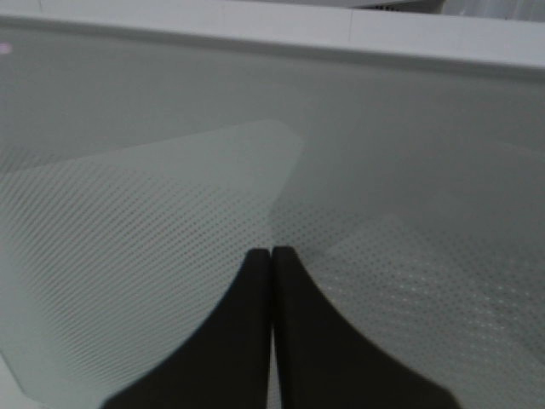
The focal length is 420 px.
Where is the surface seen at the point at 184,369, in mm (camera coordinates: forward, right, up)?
(66, -13, -29)

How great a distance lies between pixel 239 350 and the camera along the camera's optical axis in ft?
0.234

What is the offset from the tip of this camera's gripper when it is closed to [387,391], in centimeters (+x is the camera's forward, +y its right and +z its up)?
(-6.2, 1.6, 0.3)

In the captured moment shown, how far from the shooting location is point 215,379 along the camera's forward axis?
63mm

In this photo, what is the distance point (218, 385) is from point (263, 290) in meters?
0.034

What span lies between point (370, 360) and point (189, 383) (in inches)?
1.11

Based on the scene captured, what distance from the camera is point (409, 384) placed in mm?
60

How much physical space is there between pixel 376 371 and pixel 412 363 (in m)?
0.097

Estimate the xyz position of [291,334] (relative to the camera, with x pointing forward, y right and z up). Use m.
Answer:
(0.077, 0.004, -0.027)

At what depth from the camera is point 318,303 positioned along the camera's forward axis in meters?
0.087

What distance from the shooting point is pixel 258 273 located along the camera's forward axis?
100 millimetres

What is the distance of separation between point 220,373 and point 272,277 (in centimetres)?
3.9

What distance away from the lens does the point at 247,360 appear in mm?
68

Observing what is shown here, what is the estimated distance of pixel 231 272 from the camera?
0.160m

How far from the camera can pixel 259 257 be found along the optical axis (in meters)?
0.109

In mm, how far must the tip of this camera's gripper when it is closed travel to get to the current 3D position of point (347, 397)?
64

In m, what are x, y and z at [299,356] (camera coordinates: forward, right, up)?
(0.069, 0.005, -0.028)

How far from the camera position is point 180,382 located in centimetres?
6.2
